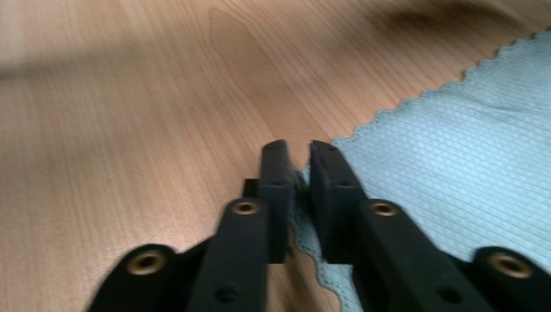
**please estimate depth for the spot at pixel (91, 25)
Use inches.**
6.3 in

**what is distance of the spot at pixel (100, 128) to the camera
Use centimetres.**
12.7 cm

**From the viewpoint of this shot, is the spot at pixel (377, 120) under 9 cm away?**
nope

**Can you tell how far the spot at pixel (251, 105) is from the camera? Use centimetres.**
13.3 cm

